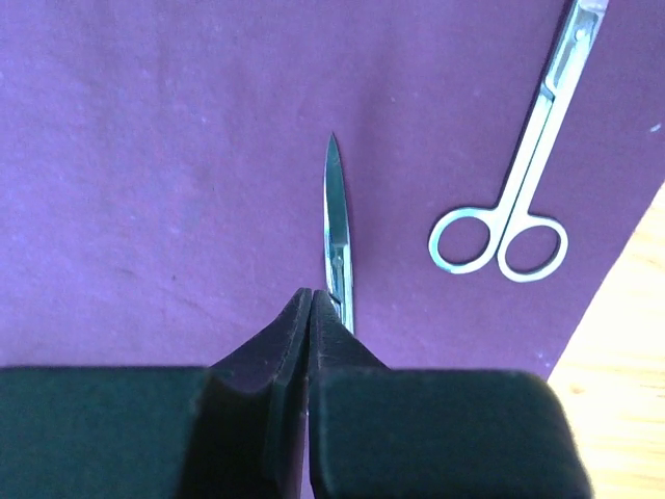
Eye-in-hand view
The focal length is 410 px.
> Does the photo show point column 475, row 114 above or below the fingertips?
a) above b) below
a
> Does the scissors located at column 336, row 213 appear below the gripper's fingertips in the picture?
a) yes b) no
b
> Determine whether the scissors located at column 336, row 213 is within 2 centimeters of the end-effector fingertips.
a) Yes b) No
b
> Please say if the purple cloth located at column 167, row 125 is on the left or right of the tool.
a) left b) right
a
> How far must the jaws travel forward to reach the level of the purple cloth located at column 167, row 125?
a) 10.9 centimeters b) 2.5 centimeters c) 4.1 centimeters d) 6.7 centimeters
c
